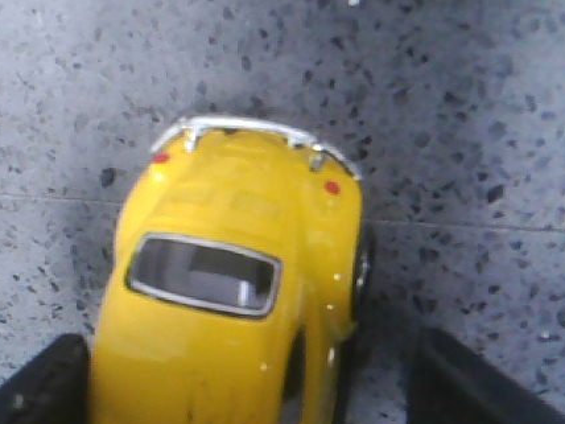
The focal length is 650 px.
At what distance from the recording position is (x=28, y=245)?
0.15 m

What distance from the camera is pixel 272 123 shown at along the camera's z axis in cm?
12.2

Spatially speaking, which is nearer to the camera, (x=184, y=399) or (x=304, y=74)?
(x=184, y=399)

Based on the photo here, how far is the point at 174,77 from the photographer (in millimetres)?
129

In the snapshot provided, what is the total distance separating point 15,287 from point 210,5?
8.2 centimetres

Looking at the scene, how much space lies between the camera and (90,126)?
13.7 centimetres

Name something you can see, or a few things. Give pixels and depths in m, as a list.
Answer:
- beetle [221, 371]: 0.096 m

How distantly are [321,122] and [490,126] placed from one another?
0.03 metres

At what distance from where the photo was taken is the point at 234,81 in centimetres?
12.5

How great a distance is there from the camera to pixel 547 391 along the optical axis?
4.77 inches

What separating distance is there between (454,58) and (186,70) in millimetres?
50

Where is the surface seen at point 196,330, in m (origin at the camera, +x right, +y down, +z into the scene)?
(-0.013, 0.018, 0.098)

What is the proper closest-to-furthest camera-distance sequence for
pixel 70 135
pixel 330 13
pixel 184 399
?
pixel 184 399, pixel 330 13, pixel 70 135

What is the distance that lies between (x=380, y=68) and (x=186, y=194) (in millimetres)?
41

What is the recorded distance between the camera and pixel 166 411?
97 mm

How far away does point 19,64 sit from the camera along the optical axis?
139mm

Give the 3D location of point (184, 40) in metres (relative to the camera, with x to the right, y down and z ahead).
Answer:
(-0.019, -0.033, 0.126)

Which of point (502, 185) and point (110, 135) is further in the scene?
point (110, 135)
